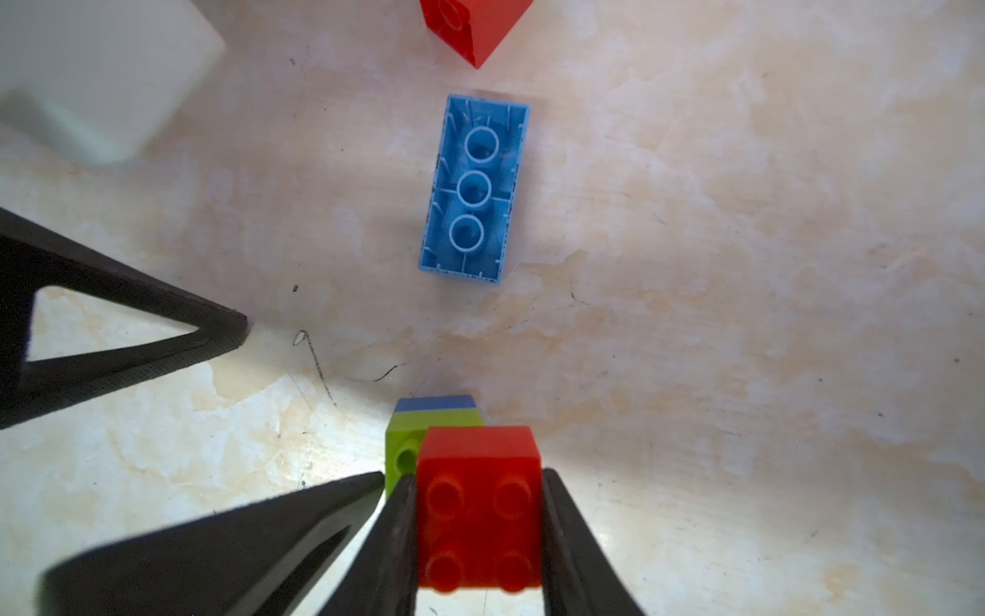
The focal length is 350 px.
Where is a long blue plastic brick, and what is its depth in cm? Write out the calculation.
Position in the image: (480, 152)
Opposite edges: (433, 181), (514, 195)
Span in pixels = sqrt((514 - 433)^2 + (195 - 181)^2) = 82 px
True span ≈ 3.1 cm
Distance = focal length * true span / span in pixels = 350 * 3.1 / 82 = 13.2 cm
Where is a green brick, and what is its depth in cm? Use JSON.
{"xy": [408, 426], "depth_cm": 11.9}
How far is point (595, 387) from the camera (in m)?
0.145
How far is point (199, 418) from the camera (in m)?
0.159
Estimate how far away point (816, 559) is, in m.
0.135
